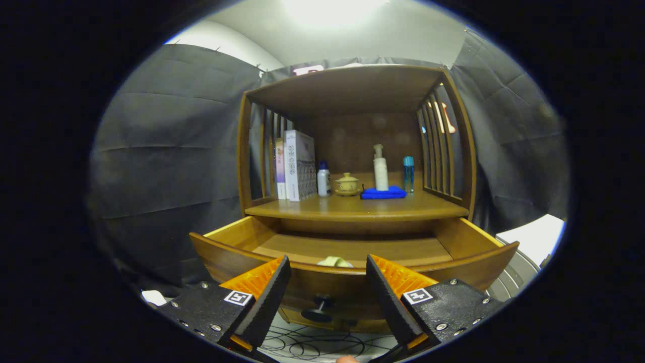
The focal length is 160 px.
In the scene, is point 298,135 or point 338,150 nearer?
point 298,135

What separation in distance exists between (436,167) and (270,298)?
53.2 centimetres

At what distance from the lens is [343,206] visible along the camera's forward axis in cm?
39.9

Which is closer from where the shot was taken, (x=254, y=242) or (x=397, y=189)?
(x=254, y=242)

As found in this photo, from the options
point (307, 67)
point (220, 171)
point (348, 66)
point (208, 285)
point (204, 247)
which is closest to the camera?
point (208, 285)

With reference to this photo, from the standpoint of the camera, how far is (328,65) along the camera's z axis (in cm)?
99.2

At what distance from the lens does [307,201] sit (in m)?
0.481

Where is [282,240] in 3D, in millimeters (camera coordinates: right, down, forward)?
(-123, 168, 428)

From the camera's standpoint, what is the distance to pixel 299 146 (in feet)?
1.630

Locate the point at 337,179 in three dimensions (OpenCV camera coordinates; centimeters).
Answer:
(4.4, -4.0, 66.1)

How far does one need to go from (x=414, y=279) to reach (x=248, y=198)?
0.416 m

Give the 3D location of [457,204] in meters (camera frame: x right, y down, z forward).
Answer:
(0.303, 0.044, 0.291)

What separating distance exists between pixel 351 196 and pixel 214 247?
438 mm

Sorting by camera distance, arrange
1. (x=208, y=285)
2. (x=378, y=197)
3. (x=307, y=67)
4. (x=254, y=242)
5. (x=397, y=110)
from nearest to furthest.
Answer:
1. (x=208, y=285)
2. (x=254, y=242)
3. (x=378, y=197)
4. (x=397, y=110)
5. (x=307, y=67)

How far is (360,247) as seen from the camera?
1.236 feet

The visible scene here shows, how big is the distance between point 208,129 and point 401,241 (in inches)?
44.23

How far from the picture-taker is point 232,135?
2.986 feet

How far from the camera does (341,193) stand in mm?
544

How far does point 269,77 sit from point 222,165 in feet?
3.339

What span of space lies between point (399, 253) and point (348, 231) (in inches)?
6.89

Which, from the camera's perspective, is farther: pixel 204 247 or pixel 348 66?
pixel 348 66

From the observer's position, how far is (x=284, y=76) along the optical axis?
1072 millimetres

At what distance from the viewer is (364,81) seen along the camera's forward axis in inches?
13.51
